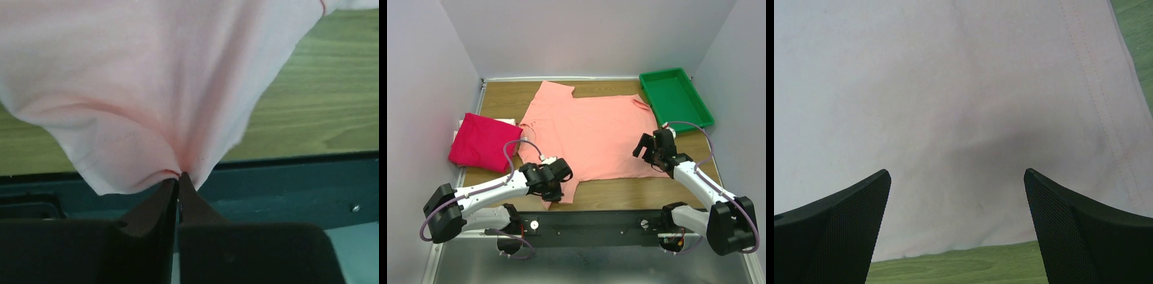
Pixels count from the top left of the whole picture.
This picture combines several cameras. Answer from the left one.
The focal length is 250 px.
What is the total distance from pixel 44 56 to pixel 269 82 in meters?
0.134

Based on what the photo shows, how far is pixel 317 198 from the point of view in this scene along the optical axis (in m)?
0.280

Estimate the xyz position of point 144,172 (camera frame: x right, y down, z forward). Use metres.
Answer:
(-0.028, 0.019, 0.157)

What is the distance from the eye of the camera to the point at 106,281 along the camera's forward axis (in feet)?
0.119

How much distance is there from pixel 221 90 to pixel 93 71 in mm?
75

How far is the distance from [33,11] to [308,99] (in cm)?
18.3

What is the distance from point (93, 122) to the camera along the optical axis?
15.0 centimetres

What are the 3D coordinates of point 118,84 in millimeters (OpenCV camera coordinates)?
(-42, -34, 148)

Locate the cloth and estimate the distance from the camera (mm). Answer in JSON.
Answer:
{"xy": [154, 84], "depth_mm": 152}

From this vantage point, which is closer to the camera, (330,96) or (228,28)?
(228,28)

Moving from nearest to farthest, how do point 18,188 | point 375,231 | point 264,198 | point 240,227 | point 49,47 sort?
point 240,227 → point 49,47 → point 18,188 → point 264,198 → point 375,231

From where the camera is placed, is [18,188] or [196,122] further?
[18,188]

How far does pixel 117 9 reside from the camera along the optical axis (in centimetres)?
12.7

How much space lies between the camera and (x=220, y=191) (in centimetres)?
23.6

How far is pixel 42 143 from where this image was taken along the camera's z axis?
0.166 meters

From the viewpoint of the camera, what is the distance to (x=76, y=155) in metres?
0.160

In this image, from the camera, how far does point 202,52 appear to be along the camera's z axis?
0.475 ft

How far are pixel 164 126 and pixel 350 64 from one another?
0.462ft
